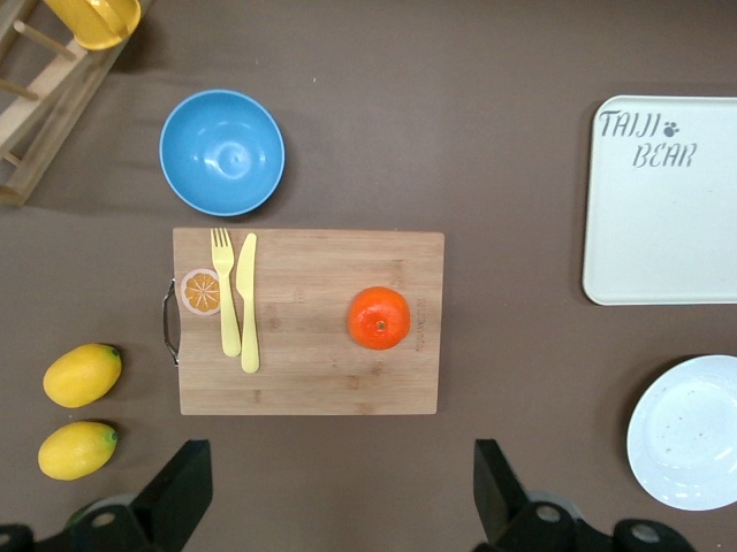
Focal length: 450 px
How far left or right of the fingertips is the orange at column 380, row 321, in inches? right: 0.8 inches
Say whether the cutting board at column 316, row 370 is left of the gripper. yes
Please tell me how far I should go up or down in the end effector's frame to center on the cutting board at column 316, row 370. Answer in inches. down: 3.4 inches
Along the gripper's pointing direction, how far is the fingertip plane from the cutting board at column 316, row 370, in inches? 15.6 inches
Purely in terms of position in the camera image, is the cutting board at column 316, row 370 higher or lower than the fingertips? higher
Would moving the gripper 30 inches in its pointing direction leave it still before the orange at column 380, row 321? no
